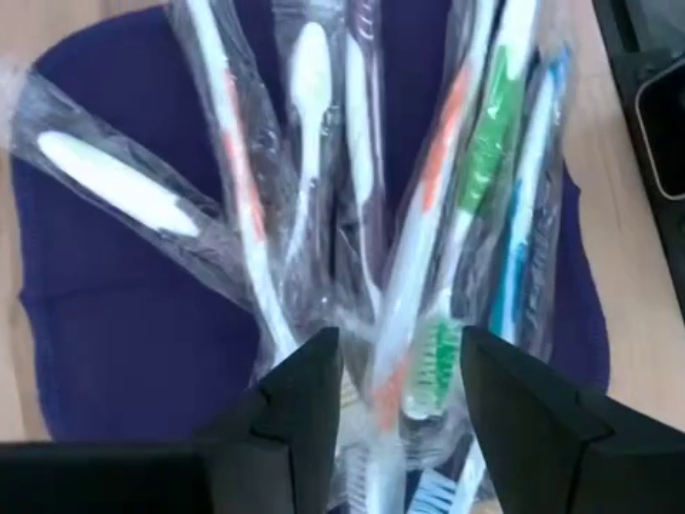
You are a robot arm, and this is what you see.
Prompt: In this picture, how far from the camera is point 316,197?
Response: 14.4 cm

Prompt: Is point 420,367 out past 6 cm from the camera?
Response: yep

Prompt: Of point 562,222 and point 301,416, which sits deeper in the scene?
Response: point 562,222

